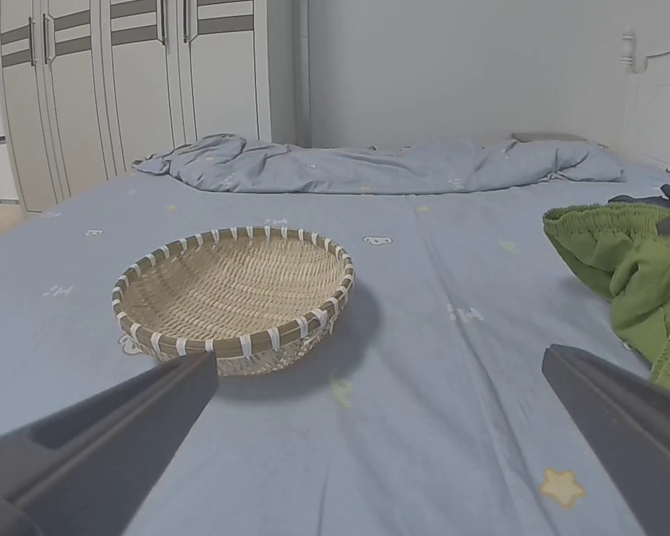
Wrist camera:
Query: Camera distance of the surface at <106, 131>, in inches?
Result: 56.5 inches
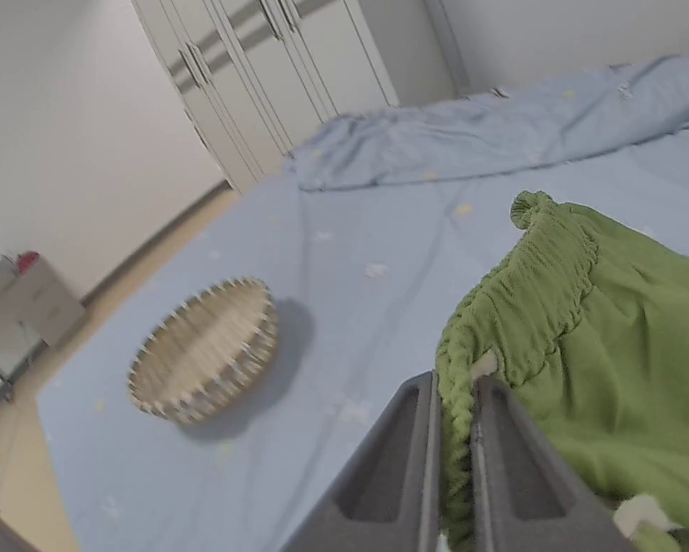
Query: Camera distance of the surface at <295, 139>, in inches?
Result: 70.8 inches
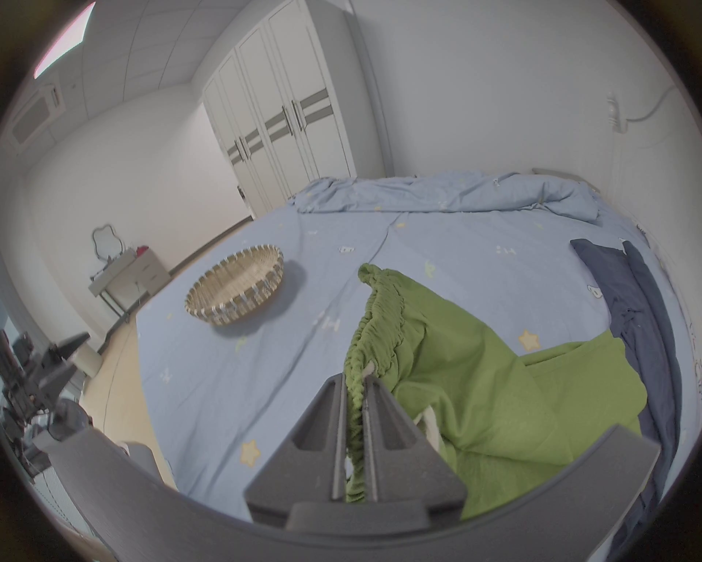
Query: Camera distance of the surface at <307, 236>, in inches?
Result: 26.2 inches
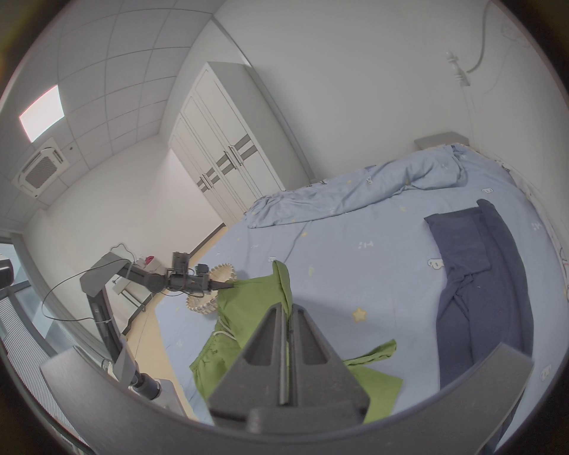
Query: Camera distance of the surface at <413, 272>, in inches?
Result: 11.8 inches
